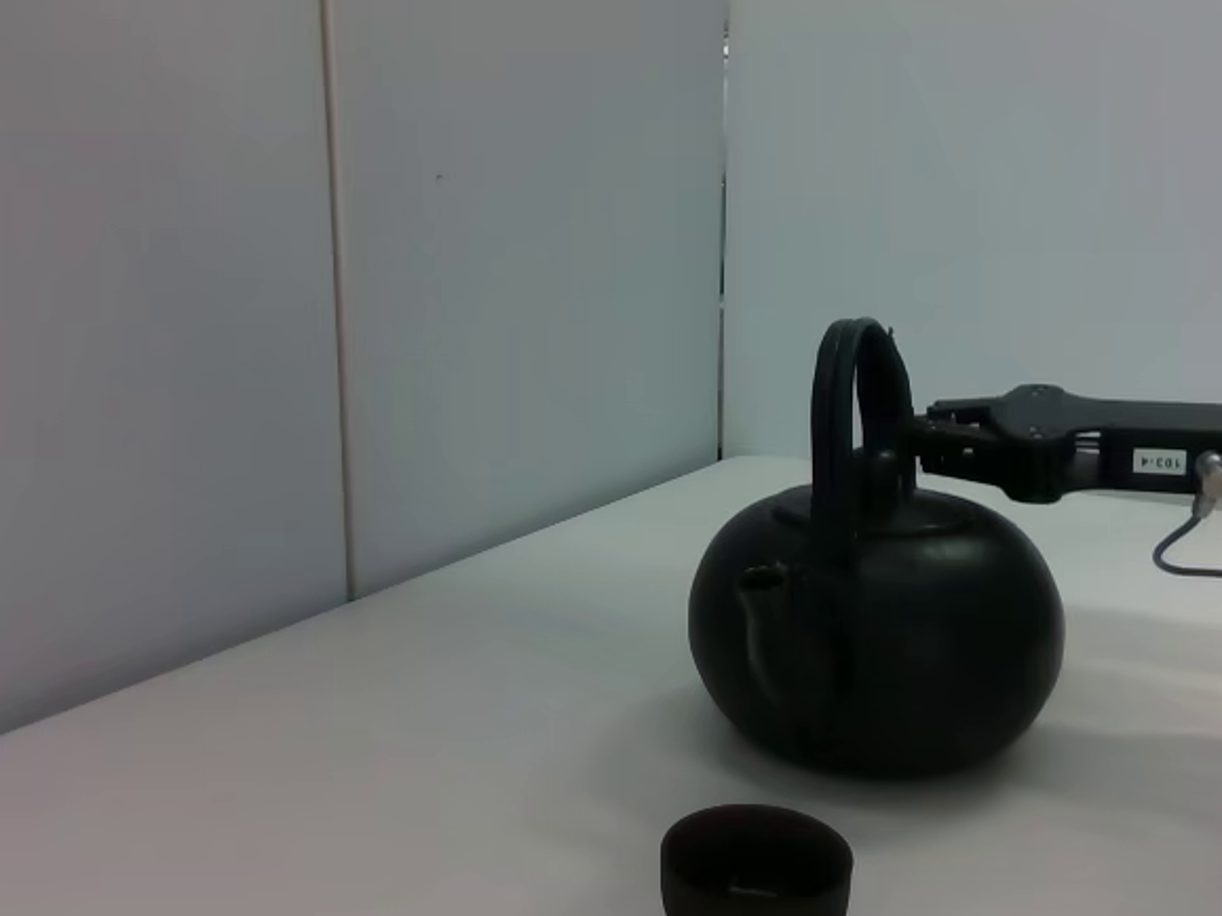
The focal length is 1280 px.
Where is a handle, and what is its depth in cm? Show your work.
Pixel: (849, 488)
Edges: (863, 319), (863, 518)
Span in the image = 518 − 319 = 199 px
Actual span ≈ 6.9 cm
Distance from the camera = focal length × actual span ÷ span in the image = 1280 × 6.9 ÷ 199 = 44.4 cm
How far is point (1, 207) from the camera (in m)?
0.472
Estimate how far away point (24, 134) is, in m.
0.476
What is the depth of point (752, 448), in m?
0.971
